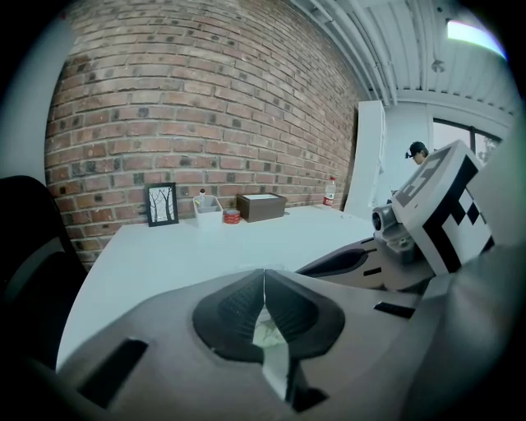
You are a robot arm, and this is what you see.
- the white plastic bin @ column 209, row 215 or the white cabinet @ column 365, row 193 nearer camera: the white plastic bin
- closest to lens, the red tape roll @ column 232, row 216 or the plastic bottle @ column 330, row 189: the red tape roll
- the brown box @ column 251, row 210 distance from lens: 48.3 cm
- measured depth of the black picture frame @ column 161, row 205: 36.8 cm
